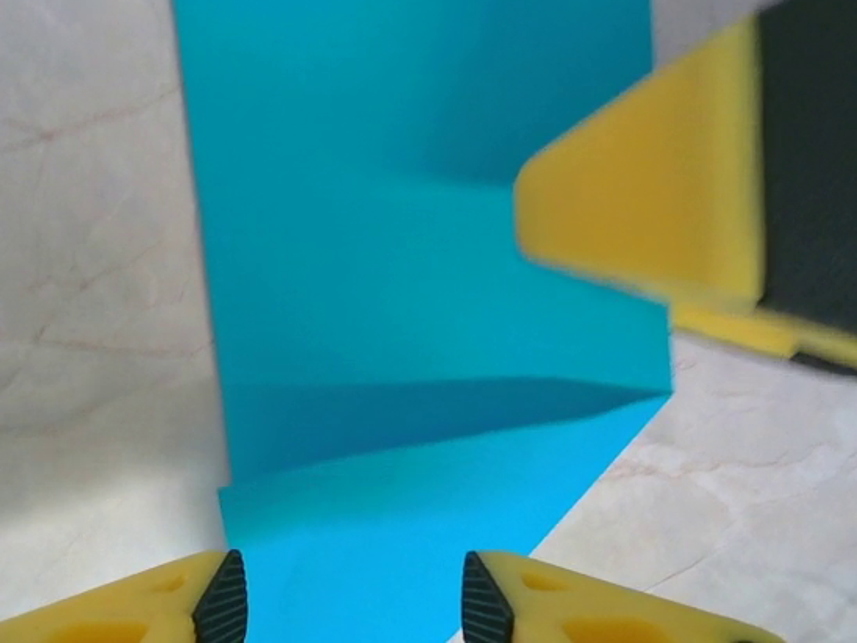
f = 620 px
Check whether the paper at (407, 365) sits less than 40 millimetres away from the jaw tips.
No.
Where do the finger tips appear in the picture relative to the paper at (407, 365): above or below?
Below.
